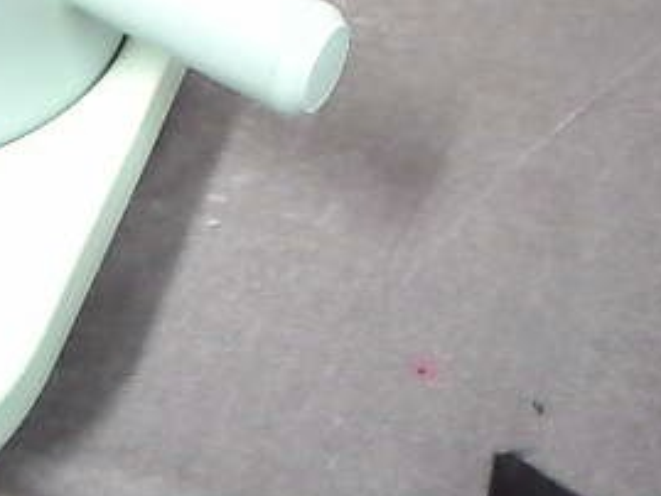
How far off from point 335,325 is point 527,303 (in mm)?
66

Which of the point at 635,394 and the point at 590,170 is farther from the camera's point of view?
the point at 590,170

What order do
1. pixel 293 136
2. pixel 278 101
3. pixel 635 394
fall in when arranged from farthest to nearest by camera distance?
pixel 293 136, pixel 635 394, pixel 278 101

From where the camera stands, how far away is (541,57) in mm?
458

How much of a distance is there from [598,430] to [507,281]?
0.195 feet

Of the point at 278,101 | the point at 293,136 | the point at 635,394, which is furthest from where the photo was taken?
the point at 293,136

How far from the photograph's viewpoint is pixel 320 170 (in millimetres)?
416

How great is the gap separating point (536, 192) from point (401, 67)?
7.7cm

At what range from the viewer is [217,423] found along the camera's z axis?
351 mm

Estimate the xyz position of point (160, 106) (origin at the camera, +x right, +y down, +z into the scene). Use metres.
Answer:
(-0.057, -0.048, 0.371)

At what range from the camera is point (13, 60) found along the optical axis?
0.316m

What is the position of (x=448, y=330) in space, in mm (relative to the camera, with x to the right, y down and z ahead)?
(39, 28, 380)

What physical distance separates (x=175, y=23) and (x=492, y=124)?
0.174m

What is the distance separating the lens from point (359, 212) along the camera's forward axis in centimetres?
40.6

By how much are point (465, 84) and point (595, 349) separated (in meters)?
0.123

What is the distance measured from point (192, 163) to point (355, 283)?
0.259 ft

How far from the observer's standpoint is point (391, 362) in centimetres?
37.1

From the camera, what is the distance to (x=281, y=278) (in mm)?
386

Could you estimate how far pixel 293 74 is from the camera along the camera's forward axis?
0.284m

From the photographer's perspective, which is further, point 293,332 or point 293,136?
point 293,136

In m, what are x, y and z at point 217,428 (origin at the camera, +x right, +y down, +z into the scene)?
(-0.036, 0.057, 0.351)

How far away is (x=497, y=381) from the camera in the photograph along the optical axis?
370 mm
